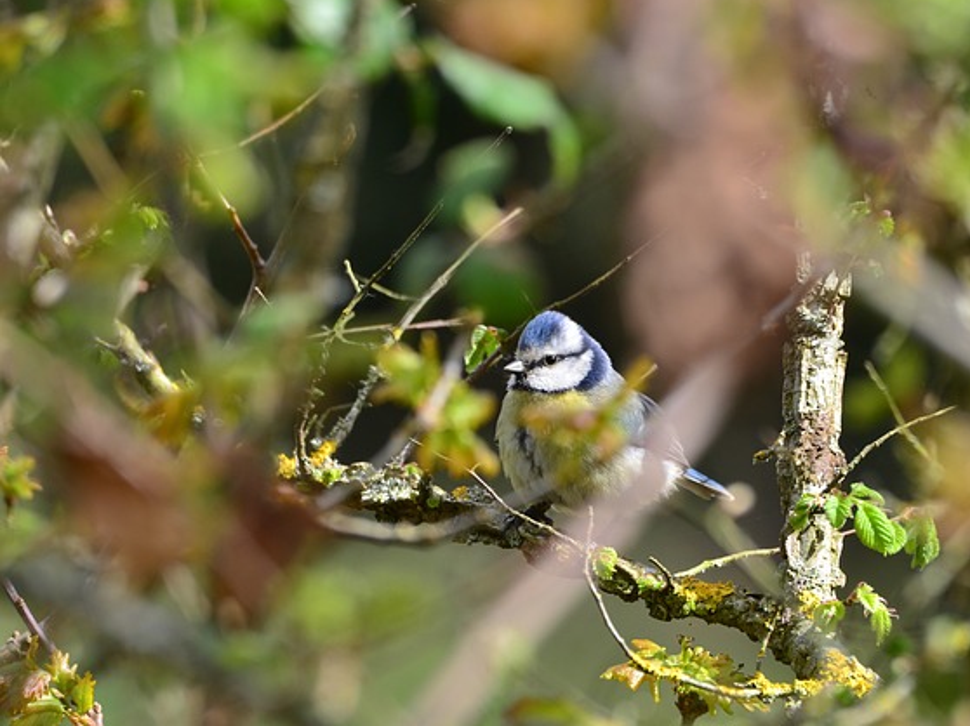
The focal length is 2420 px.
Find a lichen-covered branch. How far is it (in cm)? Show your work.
Position in the image: (611, 570)
Opposite edges: (339, 481), (871, 674)
Apparent span = √((871 − 339)² + (674 − 481)²) = 566 px
Real span ≈ 18.7 cm
Depth = focal length × real span ÷ apparent span = 2420 × 18.7 ÷ 566 = 80.0 cm
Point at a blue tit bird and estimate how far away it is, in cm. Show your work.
Position in the image: (571, 407)
Opposite edges: (511, 360), (730, 497)
Apparent span = √((730 − 511)² + (497 − 360)²) = 258 px
Real span ≈ 10.8 cm
Depth = focal length × real span ÷ apparent span = 2420 × 10.8 ÷ 258 = 101.3 cm
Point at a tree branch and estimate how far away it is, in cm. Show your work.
Position in the image: (814, 435)
Opposite edges: (807, 261), (807, 608)
Apparent span = 608 − 261 = 347 px
Real span ≈ 11.4 cm
Depth = focal length × real span ÷ apparent span = 2420 × 11.4 ÷ 347 = 79.5 cm
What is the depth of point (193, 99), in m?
0.48
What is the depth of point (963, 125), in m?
0.57
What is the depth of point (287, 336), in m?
0.49
